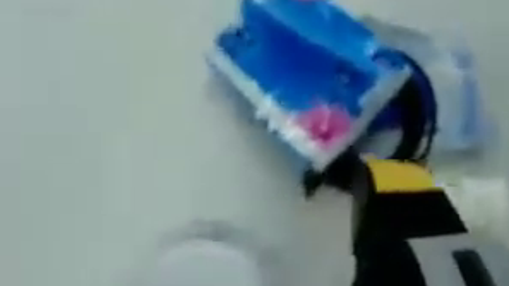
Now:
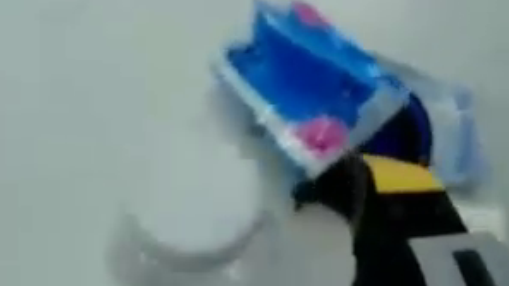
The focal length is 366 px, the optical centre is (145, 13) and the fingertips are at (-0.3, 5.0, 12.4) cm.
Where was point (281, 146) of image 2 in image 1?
[284, 137]
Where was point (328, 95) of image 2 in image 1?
[326, 79]
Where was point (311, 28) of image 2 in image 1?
[301, 3]
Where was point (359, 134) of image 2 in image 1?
[362, 123]
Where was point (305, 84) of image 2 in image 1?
[302, 69]
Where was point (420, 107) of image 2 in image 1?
[421, 73]
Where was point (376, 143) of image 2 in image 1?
[380, 118]
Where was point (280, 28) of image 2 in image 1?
[270, 9]
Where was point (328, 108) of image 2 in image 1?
[328, 95]
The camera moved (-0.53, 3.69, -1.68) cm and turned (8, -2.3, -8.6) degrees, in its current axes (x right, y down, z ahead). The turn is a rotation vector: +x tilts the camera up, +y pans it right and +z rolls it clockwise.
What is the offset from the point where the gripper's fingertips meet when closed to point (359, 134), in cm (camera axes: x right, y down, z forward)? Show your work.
In image 1: (362, 123)
Lens distortion: large, but it has little effect on this depth
Corrected for the turn = (362, 123) rotated by (-8, 2.3, 8.6) degrees = (372, 221)
Disparity in y = 221 - 134 = 87 px
Pixels from centre = 221 - 13 = 208 px
Depth = (focal length * move down - pixels from centre * move ahead) / disparity = (366 * 3.69 - 208 * (-1.68)) / 87 = (1350.54 - (-349.44)) / 87 = 1699.98 / 87 = 19.5 cm
Right of the camera ≈ 13.6 cm
Down from the camera ≈ 7.7 cm
Offset = (right, down, depth) - fingertips = (13.6, 7.7, 19.5) - (-0.3, 5.0, 12.4) = (13.9, 2.7, 7.1) cm
If I closed now, would that point be between the fingertips? no
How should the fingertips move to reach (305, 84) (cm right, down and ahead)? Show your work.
In image 1: (302, 69)
Lens distortion: large, but it has little effect on this depth
Corrected for the turn = (302, 69) rotated by (-8, 2.3, 8.6) degrees = (311, 150)
Disparity in y = 150 - 84 = 66 px
Pixels from centre = 150 - 13 = 137 px
Depth = (focal length * move down - pixels from centre * move ahead) / disparity = (366 * 3.69 - 137 * (-1.68)) / 66 = (1350.54 - (-230.16)) / 66 = 1580.7 / 66 = 23.9 cm
Right of the camera ≈ 11.4 cm
Down from the camera ≈ 5.1 cm
Offset = (right, down, depth) - fingertips = (11.4, 5.1, 23.9) - (-0.3, 5.0, 12.4) = (11.7, 0.1, 11.5) cm
If I closed now, would that point be between the fingertips? no
